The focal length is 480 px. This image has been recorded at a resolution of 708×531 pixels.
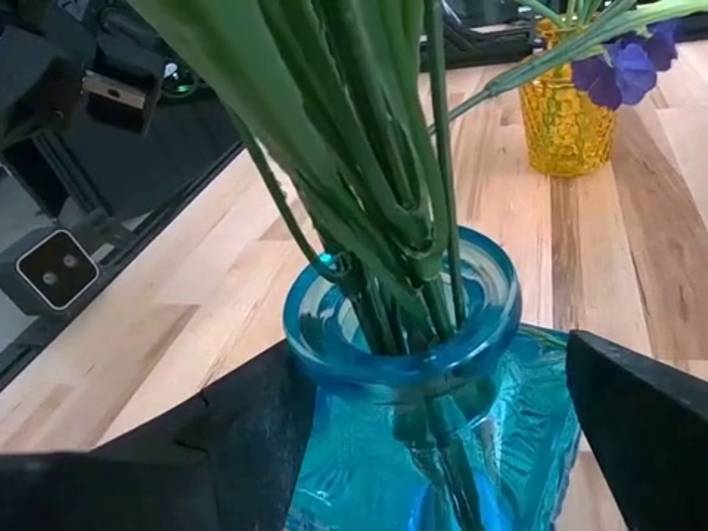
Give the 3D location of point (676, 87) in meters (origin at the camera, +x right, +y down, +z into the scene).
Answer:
(0.293, -0.162, 0.403)

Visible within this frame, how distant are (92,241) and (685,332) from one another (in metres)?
0.391

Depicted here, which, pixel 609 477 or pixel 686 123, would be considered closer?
pixel 609 477

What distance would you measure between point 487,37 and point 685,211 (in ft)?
1.302

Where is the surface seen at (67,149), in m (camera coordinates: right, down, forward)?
(-1.244, -0.506, 2.216)

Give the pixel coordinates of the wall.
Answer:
(528, 413)

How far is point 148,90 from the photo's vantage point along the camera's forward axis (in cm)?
28.4

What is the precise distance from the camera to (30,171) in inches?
97.48

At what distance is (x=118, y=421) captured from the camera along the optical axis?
0.854 feet

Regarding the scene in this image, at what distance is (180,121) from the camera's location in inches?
94.97

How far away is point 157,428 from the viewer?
66 mm

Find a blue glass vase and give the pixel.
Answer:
(398,375)

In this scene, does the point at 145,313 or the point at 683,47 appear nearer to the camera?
the point at 145,313

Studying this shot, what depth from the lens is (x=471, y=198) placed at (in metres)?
0.344

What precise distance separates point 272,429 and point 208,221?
358 mm

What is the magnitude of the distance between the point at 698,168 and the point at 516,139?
0.141 meters

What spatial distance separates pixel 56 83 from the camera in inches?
10.30

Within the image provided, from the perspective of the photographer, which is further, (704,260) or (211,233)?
(211,233)

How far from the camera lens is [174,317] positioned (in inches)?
12.59
